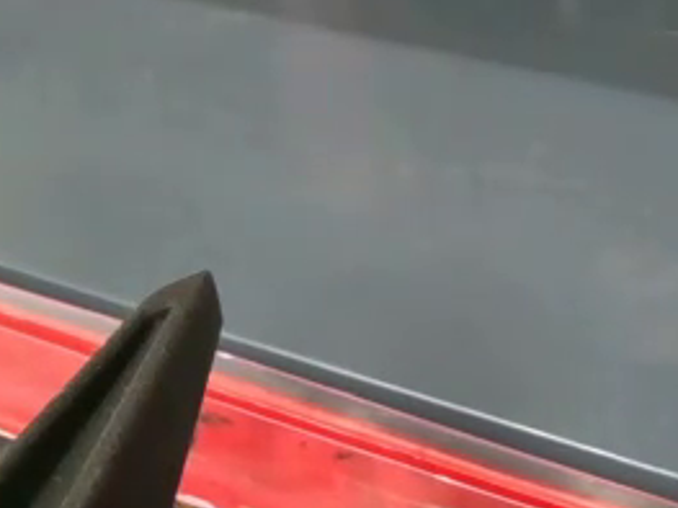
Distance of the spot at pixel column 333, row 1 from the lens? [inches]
Approx. 12.0 inches

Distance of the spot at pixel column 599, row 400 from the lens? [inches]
Approx. 6.9 inches

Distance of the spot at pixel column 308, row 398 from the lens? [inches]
Approx. 7.4 inches

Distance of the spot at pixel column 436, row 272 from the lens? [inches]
Approx. 8.2 inches

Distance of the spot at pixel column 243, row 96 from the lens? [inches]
Approx. 10.6 inches

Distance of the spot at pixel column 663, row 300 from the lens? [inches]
Approx. 7.6 inches

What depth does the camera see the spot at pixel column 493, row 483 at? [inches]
Approx. 6.7 inches

